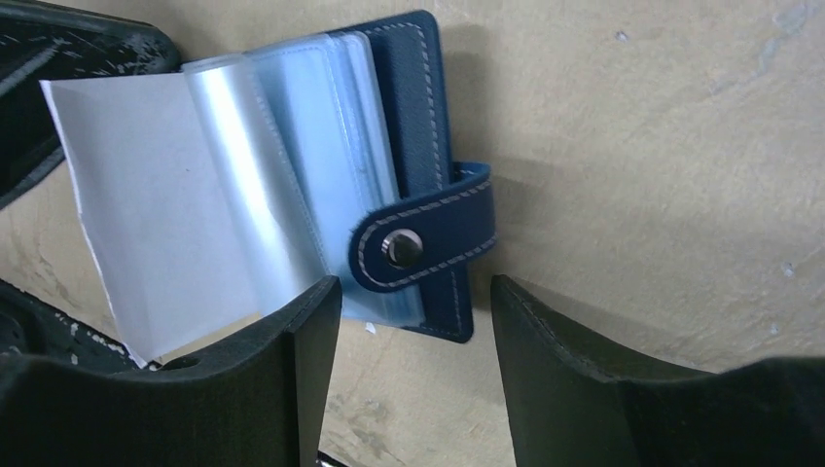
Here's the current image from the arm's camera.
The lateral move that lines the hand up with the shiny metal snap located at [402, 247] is 0.003 metres left.
